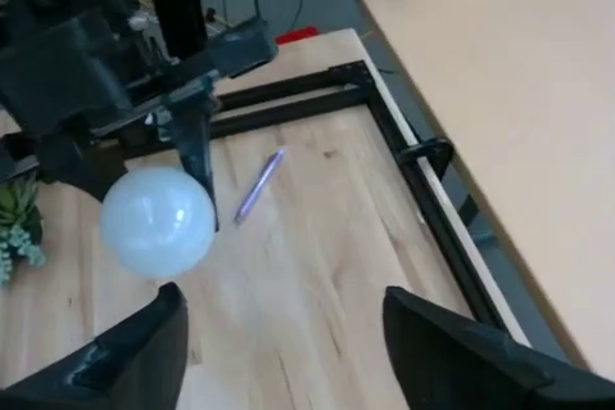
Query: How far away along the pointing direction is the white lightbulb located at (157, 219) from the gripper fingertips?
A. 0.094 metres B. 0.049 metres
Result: A
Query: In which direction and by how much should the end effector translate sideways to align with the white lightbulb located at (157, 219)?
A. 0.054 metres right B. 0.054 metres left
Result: B
